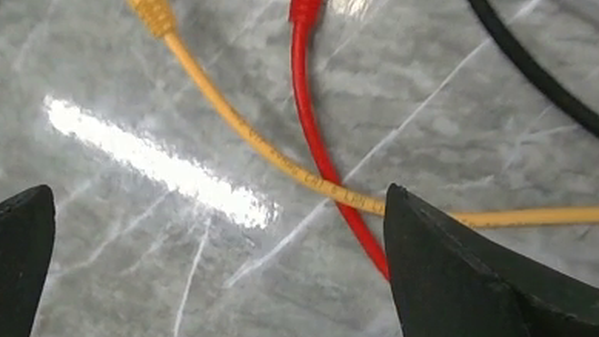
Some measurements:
If a pan meant to centre the yellow plug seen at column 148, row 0 went the right way but far too far, which edge of the view would the yellow plug drift toward, left or right? Answer: right
Is the pixel column number of the yellow plug higher than that of the image's centre column? Answer: no
